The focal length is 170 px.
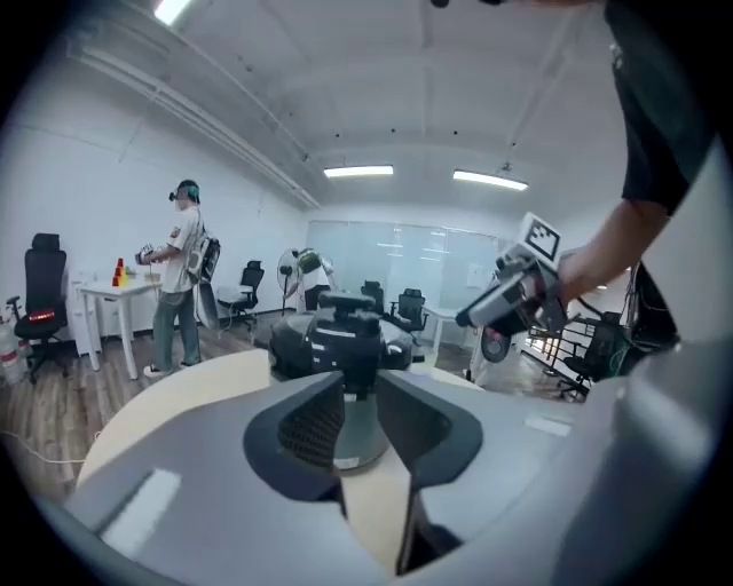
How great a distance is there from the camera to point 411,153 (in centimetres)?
292.2

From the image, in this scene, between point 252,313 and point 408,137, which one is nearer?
point 408,137

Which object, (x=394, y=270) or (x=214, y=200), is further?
(x=394, y=270)

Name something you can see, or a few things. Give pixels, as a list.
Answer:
- cooker (344, 338)

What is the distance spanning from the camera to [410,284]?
3788 mm

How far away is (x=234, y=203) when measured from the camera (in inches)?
96.64

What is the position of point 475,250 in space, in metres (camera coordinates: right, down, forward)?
(2.510, -0.898, 3.355)

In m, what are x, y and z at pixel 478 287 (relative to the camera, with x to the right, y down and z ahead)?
(2.541, -0.061, 3.364)

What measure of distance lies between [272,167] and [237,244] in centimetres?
151.5

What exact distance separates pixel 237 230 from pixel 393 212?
10.885 feet

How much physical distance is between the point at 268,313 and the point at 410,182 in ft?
14.96

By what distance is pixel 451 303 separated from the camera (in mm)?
3548

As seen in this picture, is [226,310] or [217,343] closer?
[217,343]

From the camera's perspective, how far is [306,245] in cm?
445.6

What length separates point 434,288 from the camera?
3.65 meters

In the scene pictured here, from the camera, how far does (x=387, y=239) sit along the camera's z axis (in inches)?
153.30

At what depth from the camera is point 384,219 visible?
12.786ft

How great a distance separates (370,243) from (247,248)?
265.3cm
